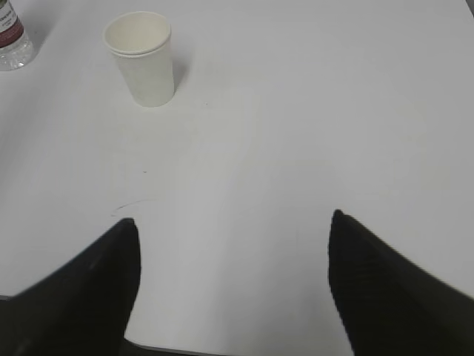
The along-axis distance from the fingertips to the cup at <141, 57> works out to 0.29m.
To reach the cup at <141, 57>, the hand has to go left.
